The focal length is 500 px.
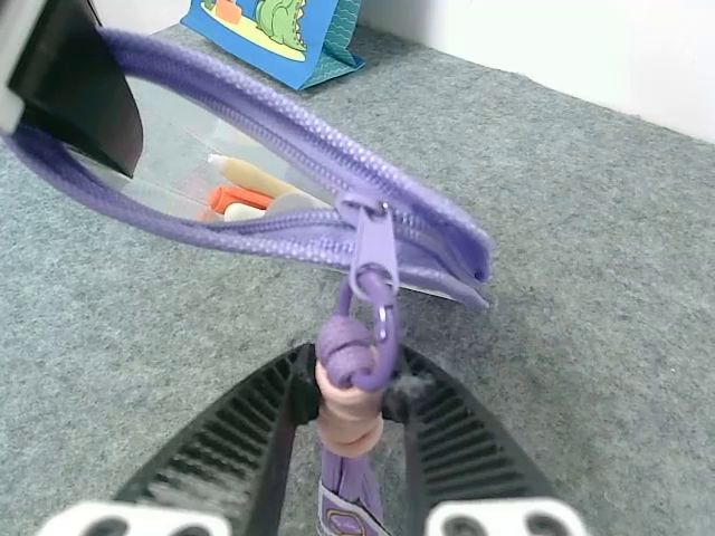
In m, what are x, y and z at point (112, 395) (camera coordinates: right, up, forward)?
(-0.133, -0.066, 0.263)

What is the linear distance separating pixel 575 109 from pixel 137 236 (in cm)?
35.4

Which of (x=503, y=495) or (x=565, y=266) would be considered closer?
(x=503, y=495)

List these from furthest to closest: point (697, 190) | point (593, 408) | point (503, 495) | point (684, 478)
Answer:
point (697, 190) → point (593, 408) → point (684, 478) → point (503, 495)

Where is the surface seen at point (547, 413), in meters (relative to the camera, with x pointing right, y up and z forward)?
(0.087, -0.070, 0.244)

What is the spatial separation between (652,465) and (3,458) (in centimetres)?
30.5

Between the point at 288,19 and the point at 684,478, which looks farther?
the point at 288,19

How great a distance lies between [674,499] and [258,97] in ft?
0.76

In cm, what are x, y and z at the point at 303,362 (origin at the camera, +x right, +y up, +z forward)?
(-1.6, -2.3, 12.1)

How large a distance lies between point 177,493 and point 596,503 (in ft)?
0.65

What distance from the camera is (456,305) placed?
29.0 centimetres

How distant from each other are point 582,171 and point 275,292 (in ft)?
0.77

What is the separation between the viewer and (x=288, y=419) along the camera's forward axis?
10.8 cm

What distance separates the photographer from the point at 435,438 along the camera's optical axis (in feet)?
0.32

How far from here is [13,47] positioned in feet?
0.34

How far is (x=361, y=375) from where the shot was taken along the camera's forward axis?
0.11 metres

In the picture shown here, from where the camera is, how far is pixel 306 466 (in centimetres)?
23.3

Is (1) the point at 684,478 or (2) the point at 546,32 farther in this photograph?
(2) the point at 546,32

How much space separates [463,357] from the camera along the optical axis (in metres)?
0.27

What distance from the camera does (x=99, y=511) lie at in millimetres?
70

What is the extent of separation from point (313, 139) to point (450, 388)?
0.07 metres

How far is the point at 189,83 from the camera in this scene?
0.409 feet

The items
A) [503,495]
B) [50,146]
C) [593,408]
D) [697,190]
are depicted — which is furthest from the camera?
[697,190]
